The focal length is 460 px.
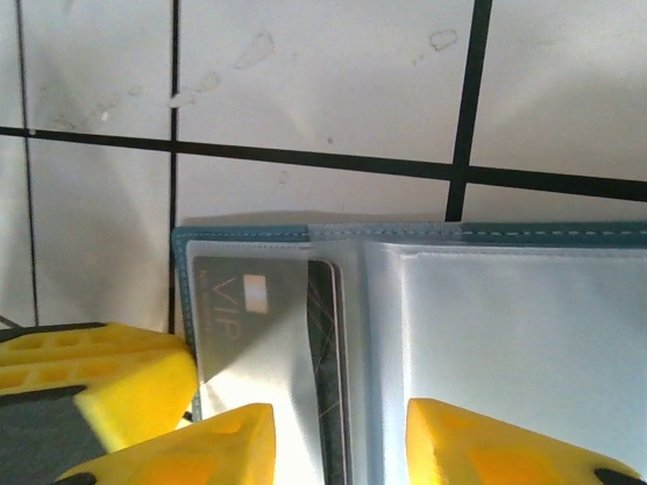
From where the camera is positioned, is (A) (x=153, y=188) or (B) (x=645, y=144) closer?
(B) (x=645, y=144)

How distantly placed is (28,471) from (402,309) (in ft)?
0.36

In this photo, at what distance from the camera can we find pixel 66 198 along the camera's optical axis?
199 mm

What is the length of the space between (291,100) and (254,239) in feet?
0.13

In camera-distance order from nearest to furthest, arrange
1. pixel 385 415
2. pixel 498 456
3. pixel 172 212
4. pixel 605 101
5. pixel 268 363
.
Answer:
pixel 498 456
pixel 605 101
pixel 385 415
pixel 268 363
pixel 172 212

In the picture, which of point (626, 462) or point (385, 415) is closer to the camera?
point (626, 462)

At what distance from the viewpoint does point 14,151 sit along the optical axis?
218 millimetres

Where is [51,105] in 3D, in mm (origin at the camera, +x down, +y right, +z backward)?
(-58, -115, -197)

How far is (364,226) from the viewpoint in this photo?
0.12m

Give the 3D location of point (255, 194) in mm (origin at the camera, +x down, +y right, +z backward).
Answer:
(-15, -21, -143)

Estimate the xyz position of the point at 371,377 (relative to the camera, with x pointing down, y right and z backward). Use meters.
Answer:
(0.034, 0.012, -0.116)

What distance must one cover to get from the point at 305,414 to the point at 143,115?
11.7 centimetres

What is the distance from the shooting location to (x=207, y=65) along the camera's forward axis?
14.7 centimetres

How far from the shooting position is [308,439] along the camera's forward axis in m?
0.13

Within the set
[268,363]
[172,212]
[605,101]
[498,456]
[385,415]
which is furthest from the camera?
[172,212]

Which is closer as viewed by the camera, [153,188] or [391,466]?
[391,466]

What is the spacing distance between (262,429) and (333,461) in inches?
2.20

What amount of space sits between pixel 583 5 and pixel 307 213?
0.262ft

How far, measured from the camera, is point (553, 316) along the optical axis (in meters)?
0.09

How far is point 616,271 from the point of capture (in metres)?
0.09

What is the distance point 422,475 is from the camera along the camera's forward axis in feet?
0.26

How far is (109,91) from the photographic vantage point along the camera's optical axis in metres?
0.17
